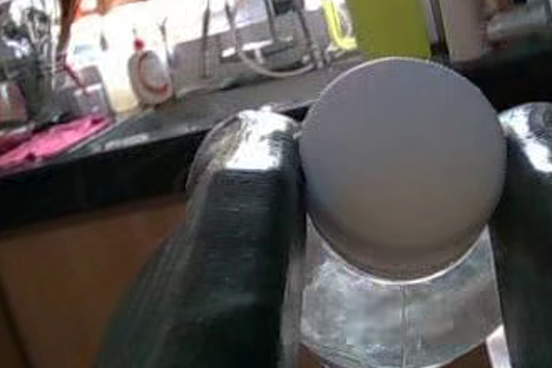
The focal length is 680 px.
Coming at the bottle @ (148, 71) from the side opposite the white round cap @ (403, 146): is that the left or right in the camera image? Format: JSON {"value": "left"}
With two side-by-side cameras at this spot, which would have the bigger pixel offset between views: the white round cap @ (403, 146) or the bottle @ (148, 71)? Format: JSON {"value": "the white round cap"}
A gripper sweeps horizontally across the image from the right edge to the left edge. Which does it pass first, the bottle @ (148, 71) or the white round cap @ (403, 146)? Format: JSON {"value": "the white round cap"}
